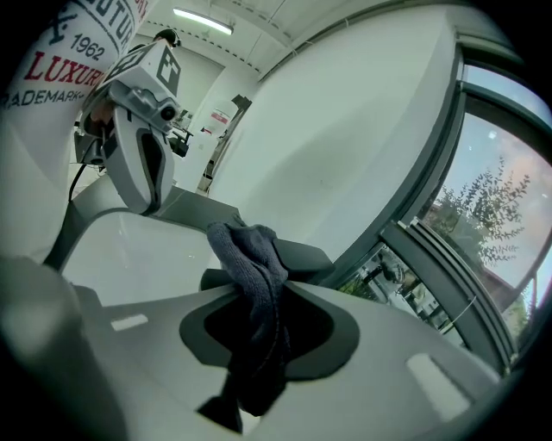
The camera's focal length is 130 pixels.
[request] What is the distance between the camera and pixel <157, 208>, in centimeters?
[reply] 9.7 cm.
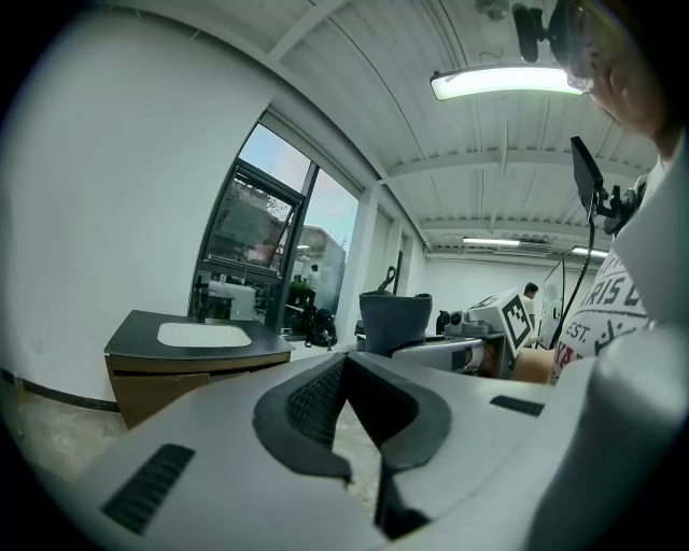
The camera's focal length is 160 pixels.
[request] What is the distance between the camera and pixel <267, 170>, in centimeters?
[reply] 140.7 cm.
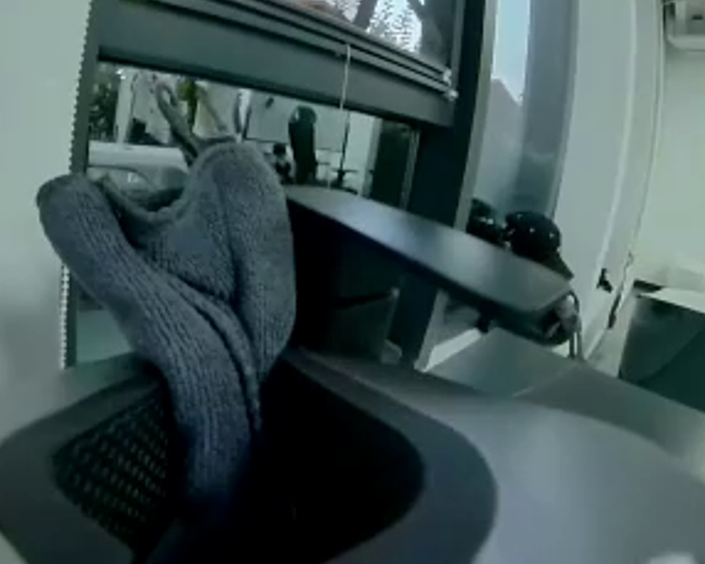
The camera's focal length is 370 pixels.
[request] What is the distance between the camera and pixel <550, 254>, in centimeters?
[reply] 129.7 cm.
